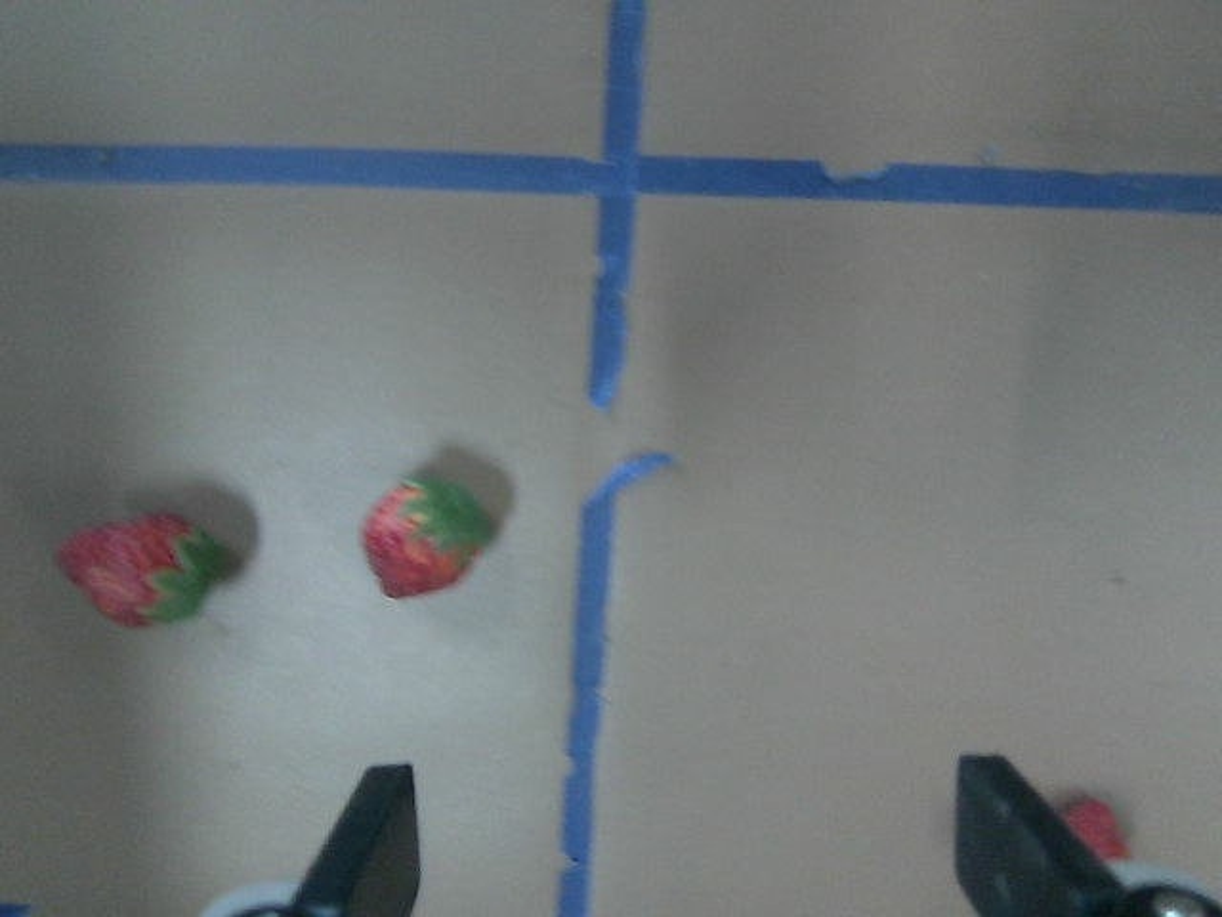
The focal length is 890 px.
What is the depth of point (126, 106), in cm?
23.2
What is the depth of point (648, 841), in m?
0.277
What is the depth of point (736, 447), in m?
0.249
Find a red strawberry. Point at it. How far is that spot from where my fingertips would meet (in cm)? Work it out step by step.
Where the fingertips would meet: at (681, 780), depth ≈ 16.0 cm
Red strawberry: at (426, 530), depth ≈ 22.8 cm
Forward = object depth − fingertip depth = 22.8 − 16.0 = 6.8 cm
Right of the fingertips ≈ -6.0 cm
Down from the fingertips ≈ -4.0 cm
Distance = √(forward² + right² + down²) = √(6.8² + (-6.0)² + (-4.0)²) = 9.9 cm
